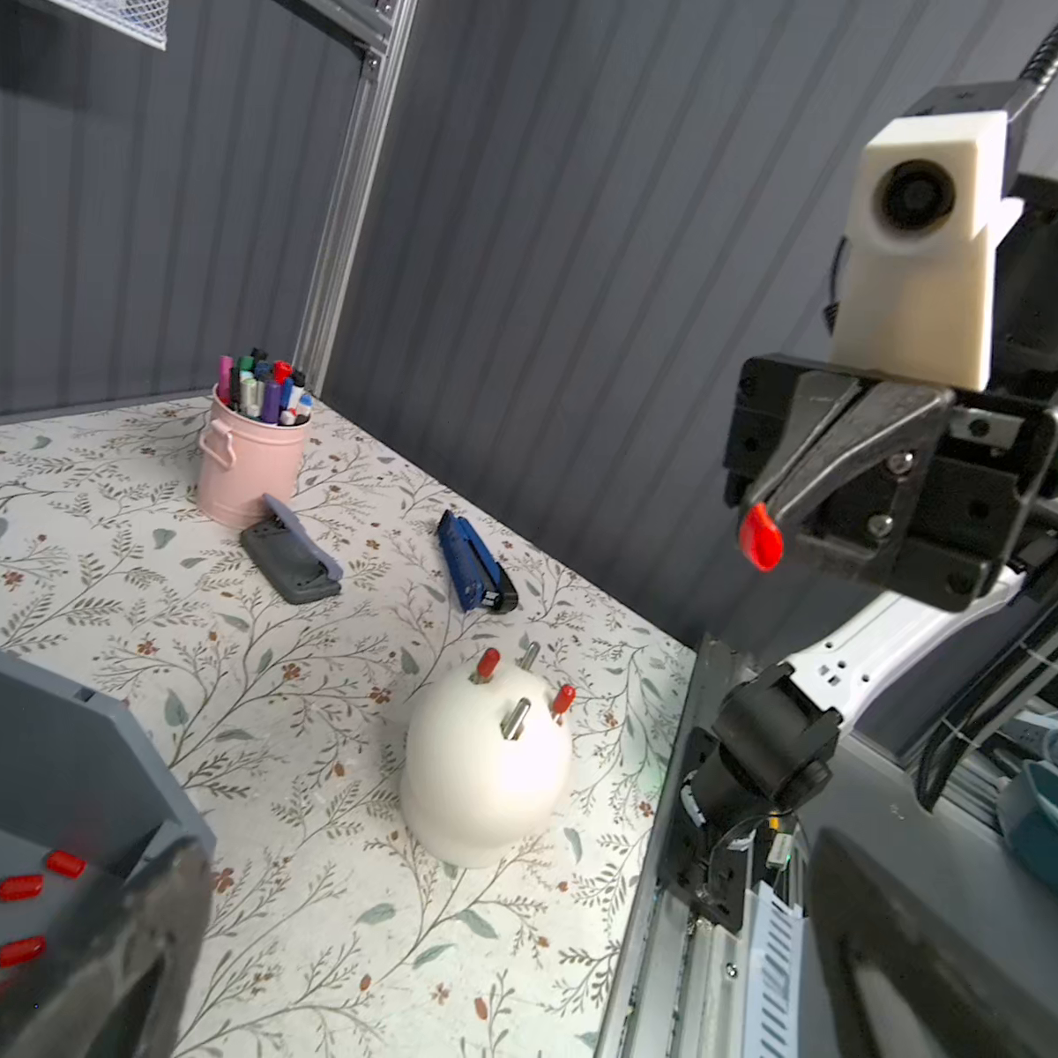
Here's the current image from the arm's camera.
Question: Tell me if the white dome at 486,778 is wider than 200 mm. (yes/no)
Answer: no

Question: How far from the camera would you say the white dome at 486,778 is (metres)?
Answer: 0.374 m or so.

